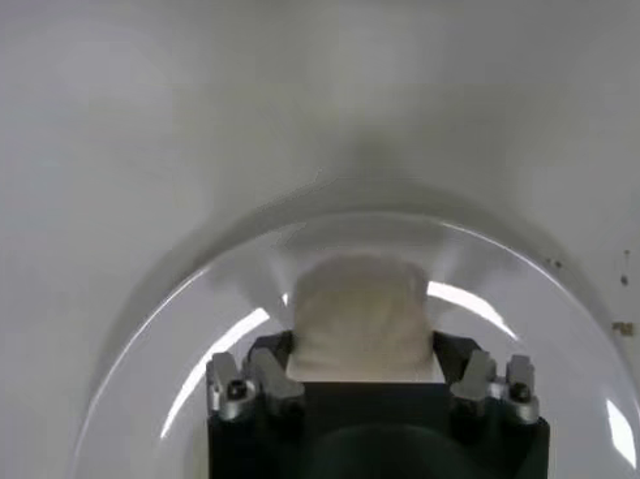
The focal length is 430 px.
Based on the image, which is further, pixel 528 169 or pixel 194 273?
pixel 528 169

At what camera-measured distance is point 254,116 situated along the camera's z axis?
25.1cm

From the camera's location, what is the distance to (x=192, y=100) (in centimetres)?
25.1

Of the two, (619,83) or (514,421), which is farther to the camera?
(619,83)

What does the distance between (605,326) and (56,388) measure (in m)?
0.327

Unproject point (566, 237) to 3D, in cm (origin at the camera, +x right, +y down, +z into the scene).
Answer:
(15.1, -0.1, 25.3)

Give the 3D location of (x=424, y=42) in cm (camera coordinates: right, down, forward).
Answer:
(6.3, -11.8, 25.2)

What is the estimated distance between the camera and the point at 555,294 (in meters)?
0.247

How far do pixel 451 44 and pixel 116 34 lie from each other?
196mm

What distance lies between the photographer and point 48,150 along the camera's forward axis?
251 mm

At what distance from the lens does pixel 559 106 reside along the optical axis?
25.4 cm

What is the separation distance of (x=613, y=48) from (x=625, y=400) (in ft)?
0.716

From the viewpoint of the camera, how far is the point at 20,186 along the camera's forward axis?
0.821 ft

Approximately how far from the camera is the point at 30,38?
0.252 meters

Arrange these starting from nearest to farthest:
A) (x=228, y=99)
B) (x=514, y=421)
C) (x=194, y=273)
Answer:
(x=514, y=421)
(x=194, y=273)
(x=228, y=99)

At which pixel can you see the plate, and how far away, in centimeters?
[158,342], 22.9 centimeters

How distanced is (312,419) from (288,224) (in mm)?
128

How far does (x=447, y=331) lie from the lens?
24.5 cm
